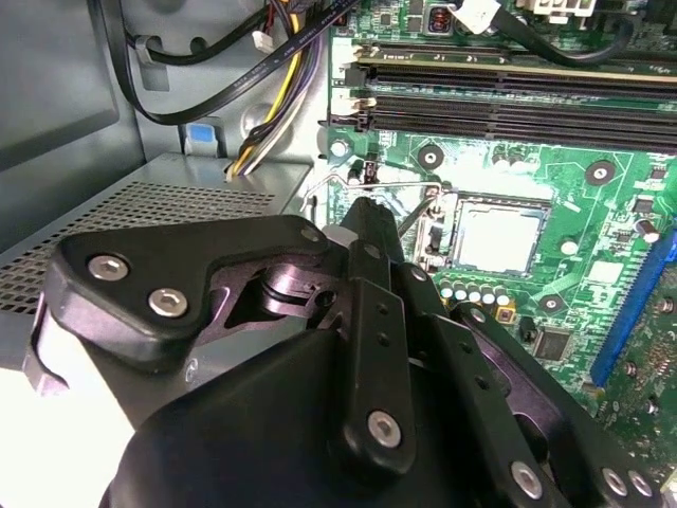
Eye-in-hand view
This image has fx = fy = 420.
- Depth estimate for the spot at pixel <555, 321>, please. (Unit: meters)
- about 0.233 metres
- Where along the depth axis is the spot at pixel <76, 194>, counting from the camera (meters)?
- about 0.196 metres
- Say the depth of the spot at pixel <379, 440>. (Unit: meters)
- about 0.060 metres
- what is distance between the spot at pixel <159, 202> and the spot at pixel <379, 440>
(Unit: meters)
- about 0.155 metres
